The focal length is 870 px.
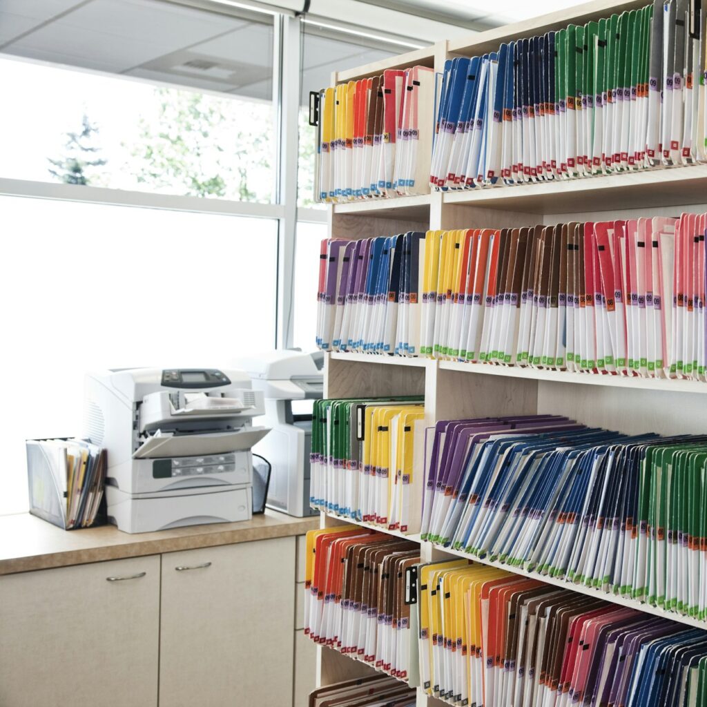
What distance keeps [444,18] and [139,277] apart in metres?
2.01

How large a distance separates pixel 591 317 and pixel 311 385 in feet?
6.14

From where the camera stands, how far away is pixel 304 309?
166 inches

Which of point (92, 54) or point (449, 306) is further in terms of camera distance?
point (92, 54)

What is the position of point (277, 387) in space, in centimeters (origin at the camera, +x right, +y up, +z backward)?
(-29, -13, -336)

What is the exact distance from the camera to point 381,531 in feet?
7.53

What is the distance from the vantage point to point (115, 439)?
312 centimetres

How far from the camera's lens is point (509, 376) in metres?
2.19

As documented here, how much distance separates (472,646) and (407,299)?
2.66ft

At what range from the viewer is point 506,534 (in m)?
1.84

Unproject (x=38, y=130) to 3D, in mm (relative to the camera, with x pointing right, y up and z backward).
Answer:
(-1237, 876, -3422)

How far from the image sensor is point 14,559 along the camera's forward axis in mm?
2697

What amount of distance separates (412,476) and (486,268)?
537 millimetres

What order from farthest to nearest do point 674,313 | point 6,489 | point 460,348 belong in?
point 6,489 > point 460,348 > point 674,313

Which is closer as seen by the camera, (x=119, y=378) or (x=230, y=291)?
(x=119, y=378)

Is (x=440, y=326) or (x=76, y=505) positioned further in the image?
(x=76, y=505)

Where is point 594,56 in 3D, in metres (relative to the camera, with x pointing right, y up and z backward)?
(0.46, 0.57, -1.68)

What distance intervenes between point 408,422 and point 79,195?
2.03 metres

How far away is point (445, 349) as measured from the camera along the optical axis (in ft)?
6.54

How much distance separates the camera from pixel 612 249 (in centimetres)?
166

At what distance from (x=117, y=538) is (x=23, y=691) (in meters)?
0.55

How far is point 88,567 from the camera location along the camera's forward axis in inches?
112

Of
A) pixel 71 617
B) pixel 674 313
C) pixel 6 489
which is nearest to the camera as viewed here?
pixel 674 313
